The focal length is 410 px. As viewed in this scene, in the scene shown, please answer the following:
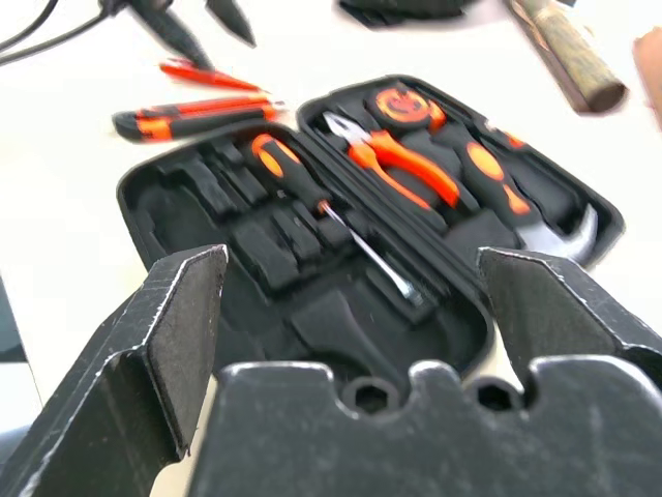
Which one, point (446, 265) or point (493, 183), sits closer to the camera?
point (446, 265)

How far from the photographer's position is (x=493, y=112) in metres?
0.419

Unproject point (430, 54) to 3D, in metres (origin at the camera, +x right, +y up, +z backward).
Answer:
(0.124, 0.235, -0.491)

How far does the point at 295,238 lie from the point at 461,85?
30.5 centimetres

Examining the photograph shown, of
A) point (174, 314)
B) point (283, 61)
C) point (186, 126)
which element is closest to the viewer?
point (174, 314)

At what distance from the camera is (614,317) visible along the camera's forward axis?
61mm

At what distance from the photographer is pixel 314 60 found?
1.505 feet

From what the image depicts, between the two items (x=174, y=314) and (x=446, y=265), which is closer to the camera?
(x=174, y=314)

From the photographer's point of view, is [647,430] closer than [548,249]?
Yes

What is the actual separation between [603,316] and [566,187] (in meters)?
0.289

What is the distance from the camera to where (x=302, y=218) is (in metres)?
0.278

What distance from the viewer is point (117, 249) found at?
27.9 cm

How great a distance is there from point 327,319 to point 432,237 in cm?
9.0

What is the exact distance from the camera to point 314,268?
257 millimetres

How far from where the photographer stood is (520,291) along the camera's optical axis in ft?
0.271

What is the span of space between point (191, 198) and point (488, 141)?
0.240 m

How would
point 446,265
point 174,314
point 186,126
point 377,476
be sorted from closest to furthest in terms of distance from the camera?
point 377,476, point 174,314, point 446,265, point 186,126

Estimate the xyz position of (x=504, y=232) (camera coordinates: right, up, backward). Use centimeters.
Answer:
(11.8, 1.1, -27.4)

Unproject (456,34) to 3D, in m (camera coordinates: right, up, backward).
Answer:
(0.168, 0.281, -0.533)

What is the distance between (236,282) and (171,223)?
2.75 inches

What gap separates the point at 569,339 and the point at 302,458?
5.0cm

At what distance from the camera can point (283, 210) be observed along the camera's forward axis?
0.285m

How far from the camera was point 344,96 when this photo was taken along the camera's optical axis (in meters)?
0.368
